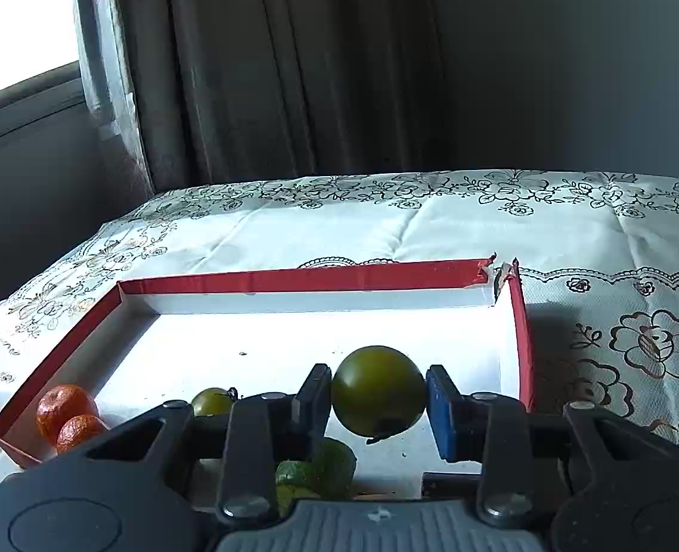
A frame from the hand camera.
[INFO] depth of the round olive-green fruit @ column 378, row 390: 12 centimetres
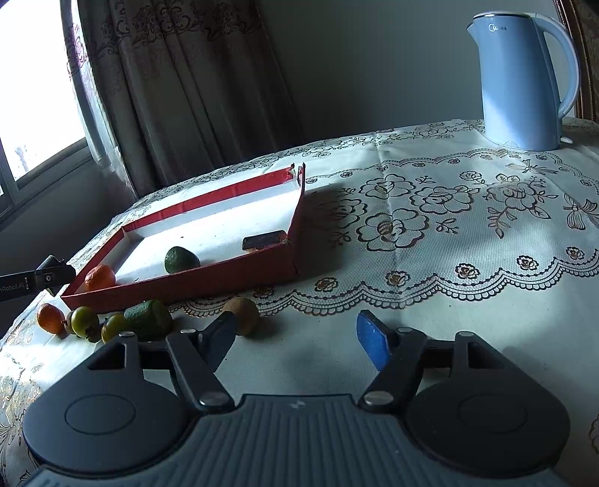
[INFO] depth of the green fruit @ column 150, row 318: 19 centimetres
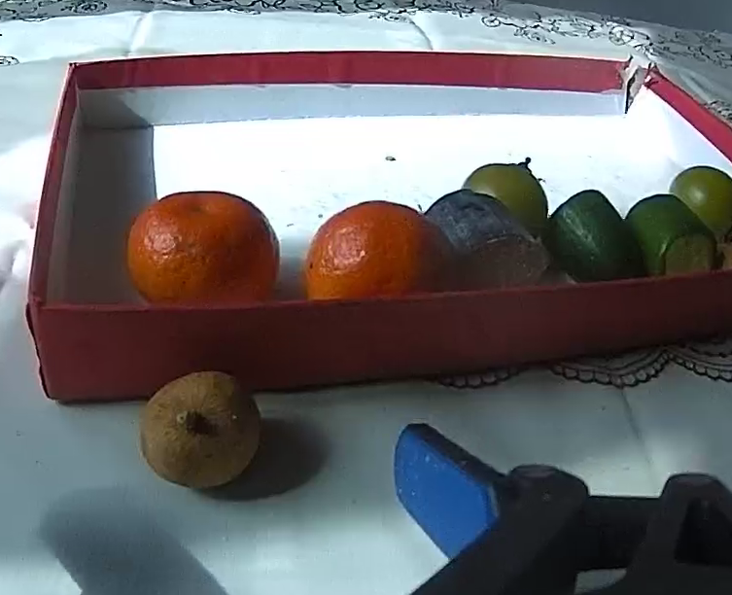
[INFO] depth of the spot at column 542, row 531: 9 centimetres
